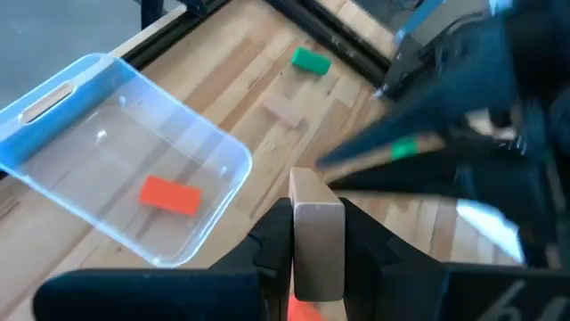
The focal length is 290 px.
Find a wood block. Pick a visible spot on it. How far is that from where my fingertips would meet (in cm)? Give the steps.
Where the fingertips would meet: at (313, 213), depth ≈ 11.0 cm
Wood block: at (278, 105), depth ≈ 44.3 cm
Ahead = object depth - fingertip depth = 44.3 - 11.0 = 33.3 cm
Right of the fingertips ≈ -2.3 cm
Down from the fingertips ≈ -10.7 cm
Total distance = √(ahead² + right² + down²) = √(33.3² + (-2.3)² + (-10.7)²) = 35.1 cm
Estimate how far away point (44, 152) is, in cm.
30.0
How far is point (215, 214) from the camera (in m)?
0.34
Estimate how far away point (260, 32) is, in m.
0.49
